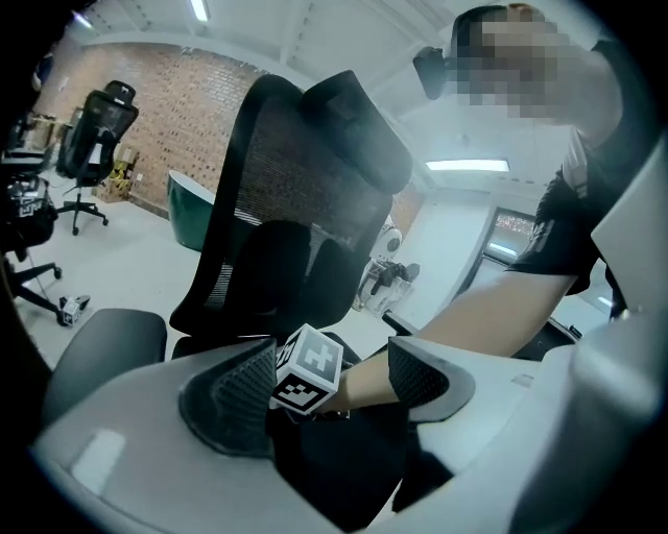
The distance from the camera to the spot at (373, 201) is 45.5 cm.
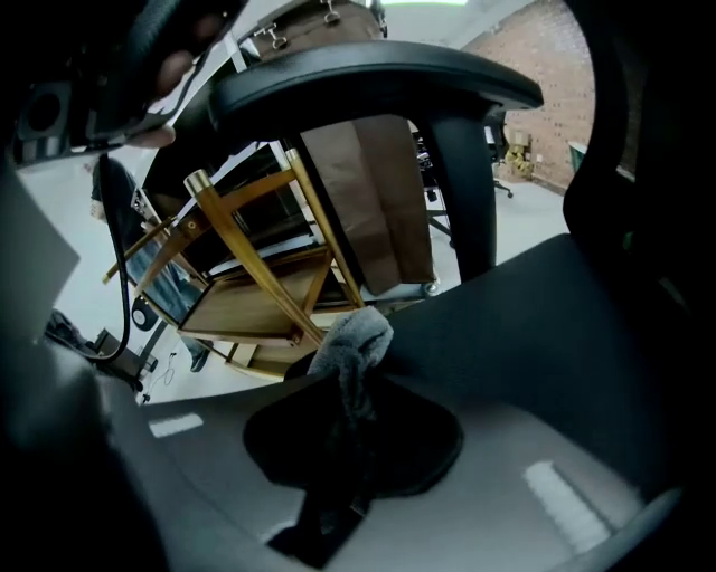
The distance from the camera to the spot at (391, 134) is 30.7 cm.
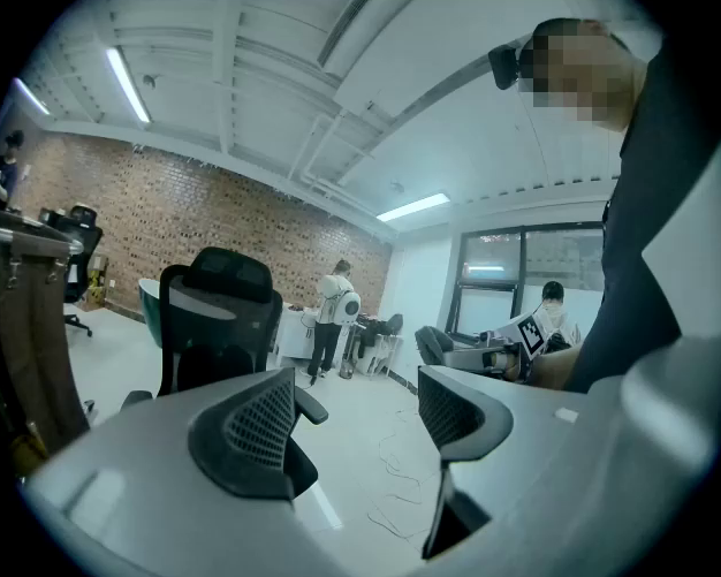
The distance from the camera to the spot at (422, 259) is 289.0 cm.
